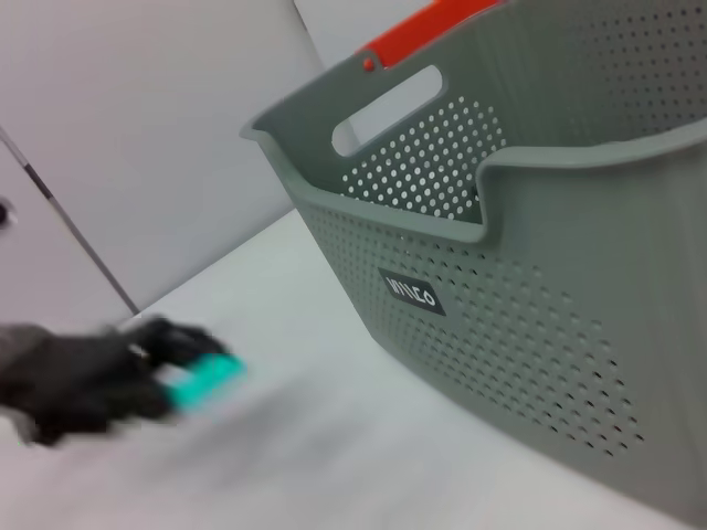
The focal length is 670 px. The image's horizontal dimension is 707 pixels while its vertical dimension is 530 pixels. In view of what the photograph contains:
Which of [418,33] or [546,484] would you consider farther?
[418,33]

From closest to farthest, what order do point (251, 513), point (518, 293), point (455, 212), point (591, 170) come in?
point (591, 170), point (518, 293), point (251, 513), point (455, 212)

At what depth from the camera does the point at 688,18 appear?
42.4cm

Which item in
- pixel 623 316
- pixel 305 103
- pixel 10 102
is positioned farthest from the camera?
pixel 10 102

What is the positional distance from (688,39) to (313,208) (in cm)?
26.4

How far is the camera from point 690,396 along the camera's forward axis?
23.8 cm

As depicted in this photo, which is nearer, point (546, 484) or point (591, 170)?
point (591, 170)

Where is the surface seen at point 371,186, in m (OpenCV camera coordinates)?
(0.009, -0.065, 0.535)

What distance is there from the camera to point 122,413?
0.390 meters

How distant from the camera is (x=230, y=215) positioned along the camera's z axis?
0.886 m

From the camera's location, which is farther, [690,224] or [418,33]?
[418,33]

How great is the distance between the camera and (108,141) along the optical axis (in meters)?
0.796

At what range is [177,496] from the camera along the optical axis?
0.487 metres

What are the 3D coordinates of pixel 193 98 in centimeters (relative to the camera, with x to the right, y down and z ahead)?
(-20.5, -20.7, 82.8)

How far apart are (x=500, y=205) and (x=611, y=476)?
15.8 centimetres

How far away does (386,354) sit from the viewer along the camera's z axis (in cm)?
51.2

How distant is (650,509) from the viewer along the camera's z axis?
314 mm

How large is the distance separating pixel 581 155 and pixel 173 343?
31.3cm

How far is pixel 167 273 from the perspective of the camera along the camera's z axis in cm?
86.5

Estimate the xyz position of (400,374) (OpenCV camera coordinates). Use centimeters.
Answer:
(2.9, 7.8, 48.4)

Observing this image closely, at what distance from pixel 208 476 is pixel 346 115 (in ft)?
0.945

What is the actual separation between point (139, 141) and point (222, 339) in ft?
0.977

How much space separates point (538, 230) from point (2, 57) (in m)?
0.696
